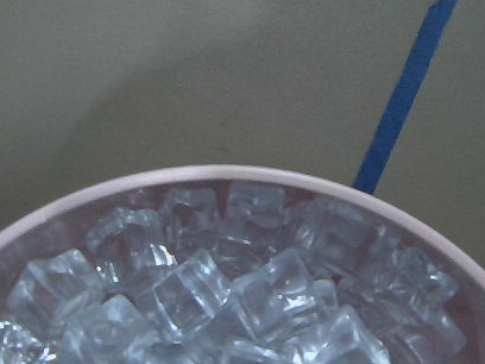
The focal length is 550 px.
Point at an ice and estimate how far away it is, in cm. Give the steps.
Position in the image: (55, 287)
Edge pixels: (30, 263), (71, 314)
Size in pixels = √((71 − 30)² + (314 − 263)²) = 65 px
True size ≈ 2.3 cm
Distance = focal length × true size ÷ size in pixels = 550 × 2.3 ÷ 65 = 19.5 cm
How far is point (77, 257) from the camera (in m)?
0.194
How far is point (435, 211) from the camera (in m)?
0.241
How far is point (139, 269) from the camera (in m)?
0.196
